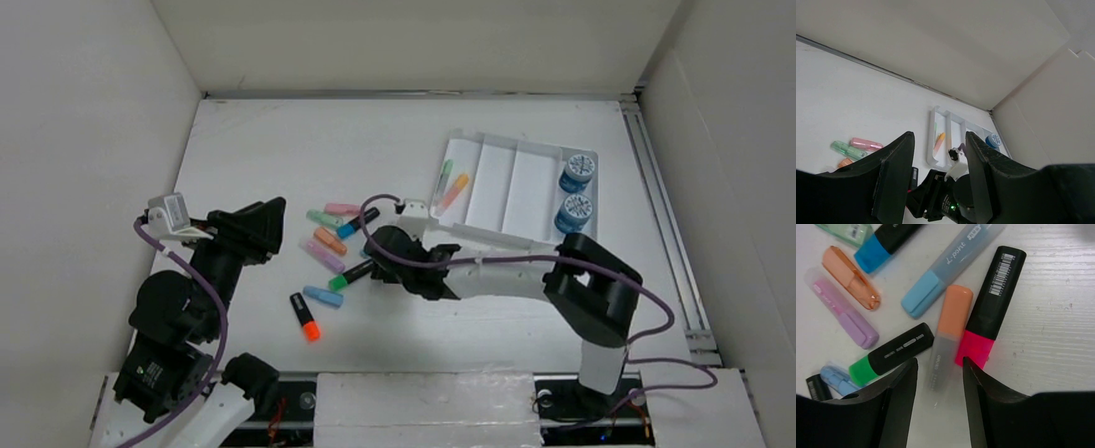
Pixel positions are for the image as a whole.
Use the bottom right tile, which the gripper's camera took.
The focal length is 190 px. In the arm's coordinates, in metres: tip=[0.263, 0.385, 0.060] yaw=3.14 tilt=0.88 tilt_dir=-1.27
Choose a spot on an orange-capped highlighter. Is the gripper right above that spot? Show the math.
Orange-capped highlighter: at (948, 333)
Where the gripper would land: (949, 357)
Gap right in the image ~ 0.001 m
Gap up in the image ~ 0.021 m
Image right, in the arm's axes = (cos(yaw), sin(yaw)) = (cos(3.14), sin(3.14)) = (-1.000, 0.002)
Image up, in the arm's axes = (-sin(yaw), cos(yaw)) = (-0.002, -1.000)
Move = gap right * image right + gap up * image up = 0.001 * (-1.000, 0.002) + 0.021 * (-0.002, -1.000) = (-0.001, -0.021) m
Goal = tip + move = (0.263, 0.385) + (-0.001, -0.021) = (0.262, 0.364) m
Length of the move = sqrt((-0.001)**2 + (-0.021)**2) = 0.021 m
Lined up (within 0.02 m)? 0.021 >= 0.02, so no
